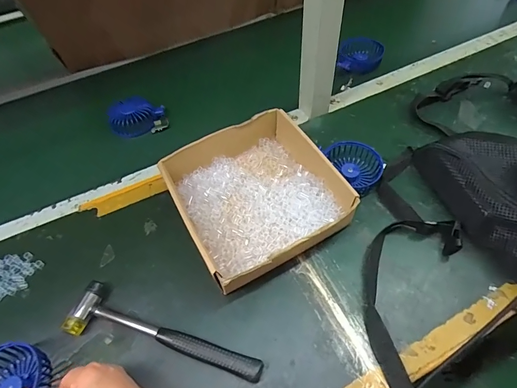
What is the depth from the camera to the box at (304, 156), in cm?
48.1
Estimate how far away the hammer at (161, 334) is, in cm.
39.7
